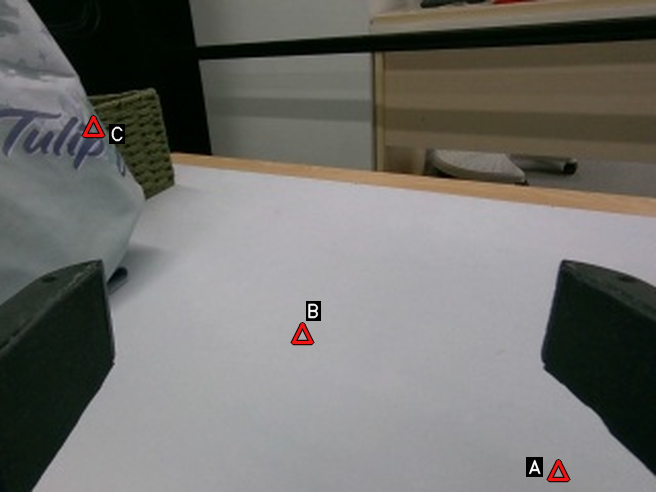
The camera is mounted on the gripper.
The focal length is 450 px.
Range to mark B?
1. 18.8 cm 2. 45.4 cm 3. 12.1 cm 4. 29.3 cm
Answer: 4
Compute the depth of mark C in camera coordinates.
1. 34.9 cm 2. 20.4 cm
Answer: 1
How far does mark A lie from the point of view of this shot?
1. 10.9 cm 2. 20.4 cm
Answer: 2
